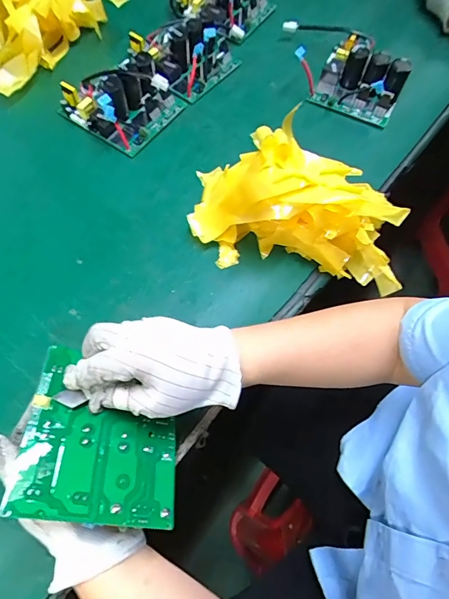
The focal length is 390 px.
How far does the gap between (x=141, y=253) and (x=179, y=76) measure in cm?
30.6

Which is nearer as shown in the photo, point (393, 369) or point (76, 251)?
point (393, 369)

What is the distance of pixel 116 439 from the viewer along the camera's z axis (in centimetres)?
32.4

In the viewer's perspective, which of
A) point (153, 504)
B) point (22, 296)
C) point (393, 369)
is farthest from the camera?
point (22, 296)

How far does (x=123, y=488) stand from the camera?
30.2cm

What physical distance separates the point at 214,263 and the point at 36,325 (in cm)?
21.1

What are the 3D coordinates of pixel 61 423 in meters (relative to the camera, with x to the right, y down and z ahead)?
(-0.128, 0.098, 0.311)

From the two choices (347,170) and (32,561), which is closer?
(32,561)

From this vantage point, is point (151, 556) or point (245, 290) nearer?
point (151, 556)

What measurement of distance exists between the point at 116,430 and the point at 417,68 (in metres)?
0.63

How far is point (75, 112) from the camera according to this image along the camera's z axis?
54.4cm

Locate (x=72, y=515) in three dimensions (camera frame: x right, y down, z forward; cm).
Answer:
(-10.6, 15.0, 27.4)

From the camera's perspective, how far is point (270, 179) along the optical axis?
397 millimetres

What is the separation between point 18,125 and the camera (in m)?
0.57

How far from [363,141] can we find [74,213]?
1.436ft

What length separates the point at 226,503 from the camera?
992 millimetres

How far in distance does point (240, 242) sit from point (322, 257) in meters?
0.10

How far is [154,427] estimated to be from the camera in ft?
1.13

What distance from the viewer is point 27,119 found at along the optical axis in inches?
22.41

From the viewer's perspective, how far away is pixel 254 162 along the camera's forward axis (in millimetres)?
415

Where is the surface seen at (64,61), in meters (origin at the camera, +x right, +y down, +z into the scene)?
(-0.242, -0.361, 0.597)

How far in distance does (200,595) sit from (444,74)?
75.0 centimetres

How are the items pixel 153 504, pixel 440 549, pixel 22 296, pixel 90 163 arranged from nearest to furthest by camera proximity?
1. pixel 440 549
2. pixel 153 504
3. pixel 22 296
4. pixel 90 163
